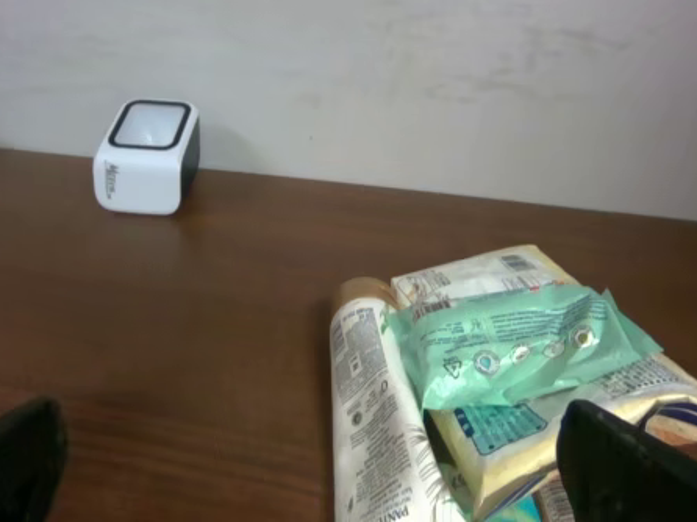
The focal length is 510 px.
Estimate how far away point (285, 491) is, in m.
0.27
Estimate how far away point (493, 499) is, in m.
0.21
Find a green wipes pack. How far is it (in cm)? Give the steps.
Pixel: (499, 349)
Edges: (404, 364), (639, 327)
Span in the image = sqrt((639 - 404)^2 + (364 - 327)^2) = 238 px
Real span: about 11.6 cm
Depth = focal length * real span / span in the image = 510 * 11.6 / 238 = 24.9 cm
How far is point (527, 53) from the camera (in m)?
0.54
